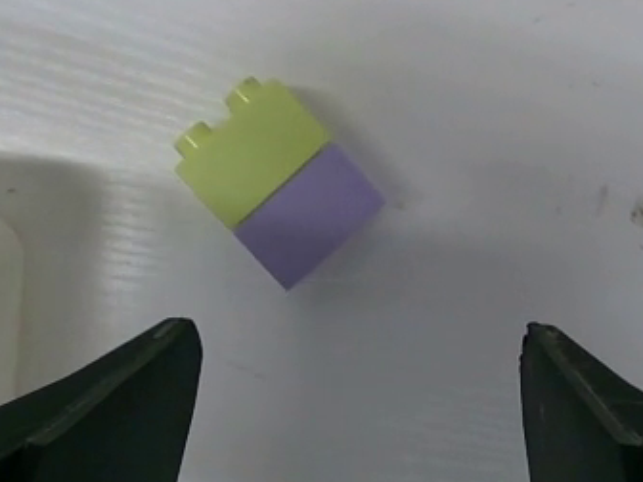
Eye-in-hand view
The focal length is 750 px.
How long is the purple brick physically (m)? Round it.
Roughly 0.03 metres at its longest.

I need the width of the purple brick. Give it in m. Round it.
The purple brick: about 0.02 metres.

From this vantage point, how far off is the purple brick (m)? Round it.
The purple brick sits about 0.18 metres away.

